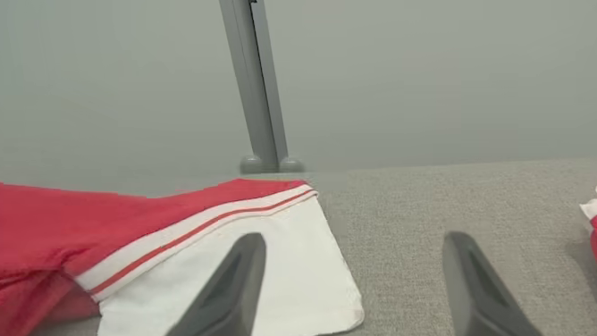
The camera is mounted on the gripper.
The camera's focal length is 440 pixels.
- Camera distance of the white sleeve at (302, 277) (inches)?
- The depth of the white sleeve at (302, 277) is 9.8 inches.
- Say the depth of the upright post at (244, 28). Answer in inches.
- As far as I can tell, the upright post at (244, 28) is 25.5 inches from the camera.
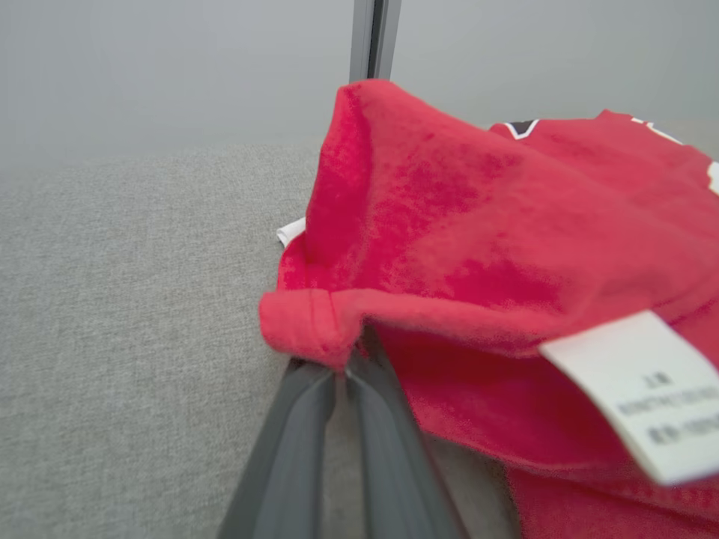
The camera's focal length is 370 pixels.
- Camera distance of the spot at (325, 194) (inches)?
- The depth of the spot at (325, 194) is 5.7 inches.
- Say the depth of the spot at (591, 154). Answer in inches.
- As far as I can tell, the spot at (591, 154) is 7.3 inches from the camera.
